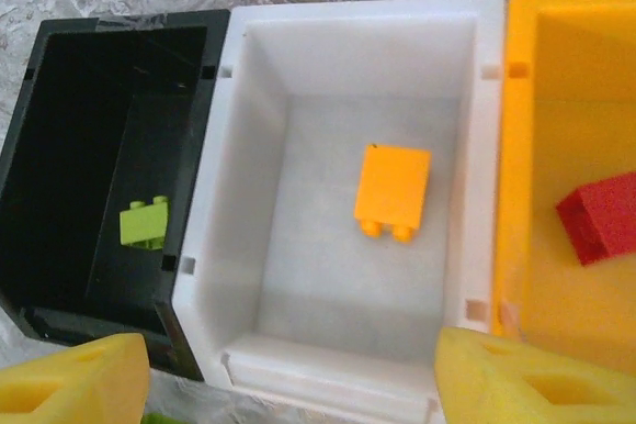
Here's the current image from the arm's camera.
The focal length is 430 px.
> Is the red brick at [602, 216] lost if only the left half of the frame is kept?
Yes
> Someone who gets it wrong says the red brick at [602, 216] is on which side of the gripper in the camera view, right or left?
Left
